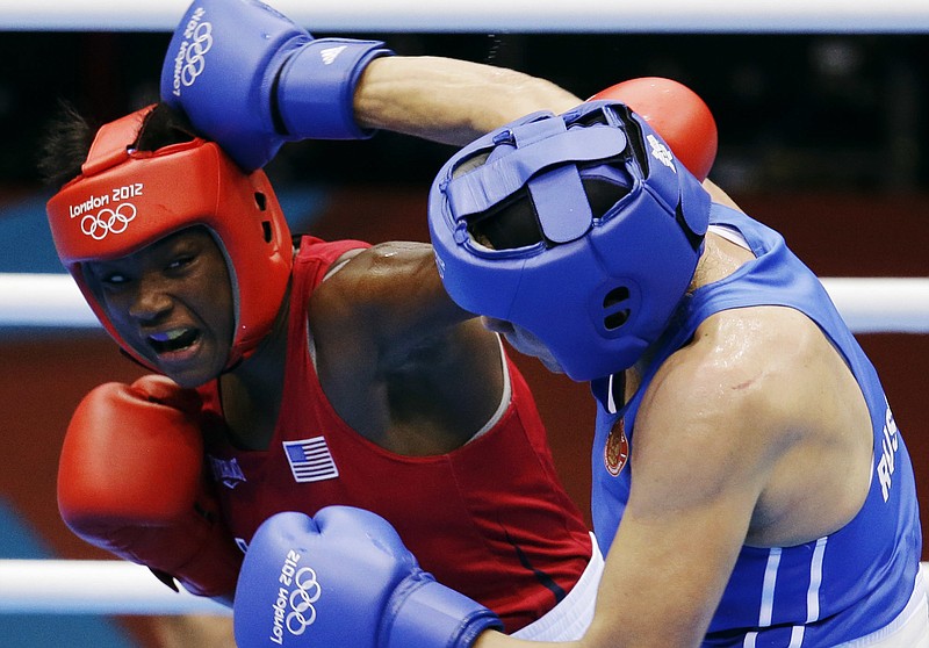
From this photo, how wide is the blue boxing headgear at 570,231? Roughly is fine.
about 0.2 meters

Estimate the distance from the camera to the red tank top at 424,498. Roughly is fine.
about 2.1 meters

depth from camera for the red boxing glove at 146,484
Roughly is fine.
about 2.1 meters

